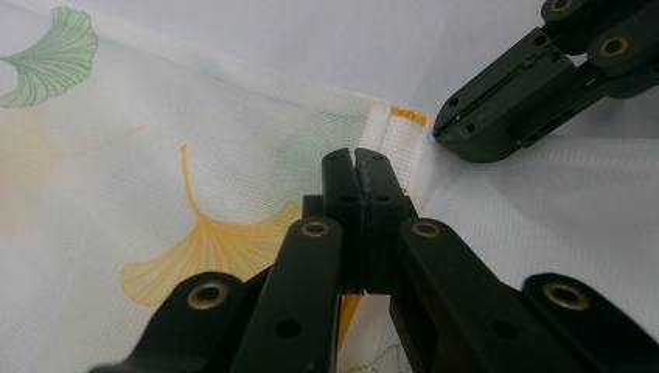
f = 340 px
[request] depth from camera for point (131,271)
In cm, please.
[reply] 10.1 centimeters
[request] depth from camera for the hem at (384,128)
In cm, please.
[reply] 11.7 centimeters
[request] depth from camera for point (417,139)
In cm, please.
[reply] 11.6 centimeters
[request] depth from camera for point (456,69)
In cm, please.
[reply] 13.1 centimeters
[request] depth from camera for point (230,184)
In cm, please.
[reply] 11.2 centimeters
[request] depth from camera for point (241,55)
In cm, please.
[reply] 13.6 centimeters
